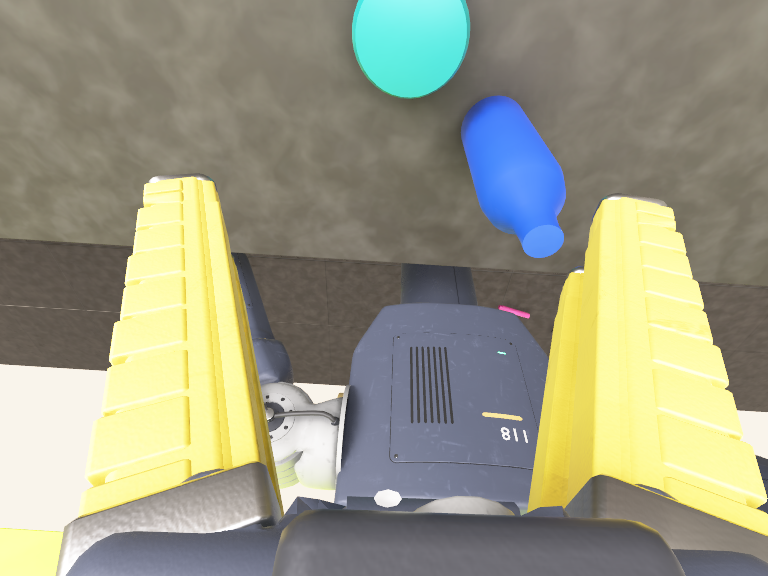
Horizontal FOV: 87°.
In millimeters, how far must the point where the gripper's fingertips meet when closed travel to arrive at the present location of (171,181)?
76

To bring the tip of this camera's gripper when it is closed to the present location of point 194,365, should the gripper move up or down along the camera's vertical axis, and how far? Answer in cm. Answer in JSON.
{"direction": "down", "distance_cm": 3.2}

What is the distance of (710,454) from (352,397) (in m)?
0.504

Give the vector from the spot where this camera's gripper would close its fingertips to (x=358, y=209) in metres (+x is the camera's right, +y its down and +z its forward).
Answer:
(-0.041, -0.085, 0.387)

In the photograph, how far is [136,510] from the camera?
0.053m

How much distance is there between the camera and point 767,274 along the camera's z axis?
57.4cm

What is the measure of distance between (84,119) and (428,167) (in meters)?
0.403

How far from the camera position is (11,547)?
2.191 feet

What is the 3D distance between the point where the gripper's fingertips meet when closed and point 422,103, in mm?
351

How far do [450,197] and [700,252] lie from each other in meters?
0.355

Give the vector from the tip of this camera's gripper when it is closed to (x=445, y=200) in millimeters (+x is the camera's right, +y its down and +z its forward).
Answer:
(71, -93, 373)

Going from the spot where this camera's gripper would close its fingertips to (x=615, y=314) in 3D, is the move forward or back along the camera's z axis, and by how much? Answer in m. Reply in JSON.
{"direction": "back", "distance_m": 0.057}

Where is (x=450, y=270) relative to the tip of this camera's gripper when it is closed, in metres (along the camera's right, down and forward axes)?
(0.118, -0.015, 0.624)

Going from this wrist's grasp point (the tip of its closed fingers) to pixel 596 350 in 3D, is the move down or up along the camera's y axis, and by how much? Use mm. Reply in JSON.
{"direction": "down", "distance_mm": 31}

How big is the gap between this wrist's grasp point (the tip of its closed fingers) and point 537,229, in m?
0.167

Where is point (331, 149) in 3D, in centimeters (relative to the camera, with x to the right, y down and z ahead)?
(-6.2, -16.4, 48.1)

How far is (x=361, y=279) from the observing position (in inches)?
79.54

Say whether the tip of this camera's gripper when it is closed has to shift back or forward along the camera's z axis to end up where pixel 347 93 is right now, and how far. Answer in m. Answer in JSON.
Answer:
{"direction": "forward", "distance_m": 0.294}

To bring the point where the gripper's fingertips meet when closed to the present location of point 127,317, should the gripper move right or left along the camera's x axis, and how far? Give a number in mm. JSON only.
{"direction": "left", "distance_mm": 58}

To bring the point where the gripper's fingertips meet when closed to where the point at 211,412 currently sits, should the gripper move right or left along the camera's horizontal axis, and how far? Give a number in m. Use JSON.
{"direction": "left", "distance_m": 0.035}
